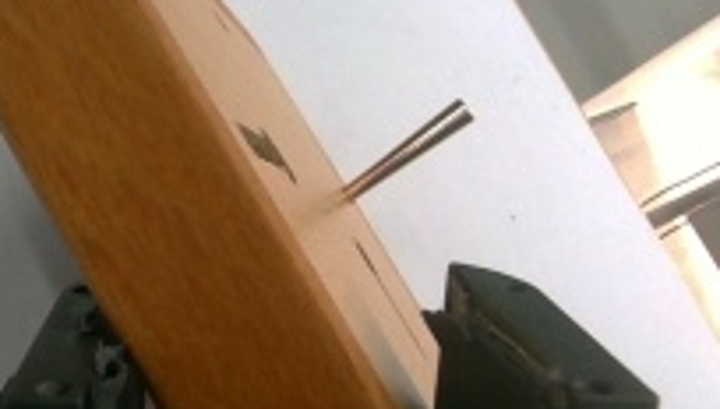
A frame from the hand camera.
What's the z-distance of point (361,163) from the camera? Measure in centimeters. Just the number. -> 28.8
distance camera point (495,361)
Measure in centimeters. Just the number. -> 8.5
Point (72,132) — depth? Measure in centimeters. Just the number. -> 7.4
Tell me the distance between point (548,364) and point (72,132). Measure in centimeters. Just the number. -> 5.3
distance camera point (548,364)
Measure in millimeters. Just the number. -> 80
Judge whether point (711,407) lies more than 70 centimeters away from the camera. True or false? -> false
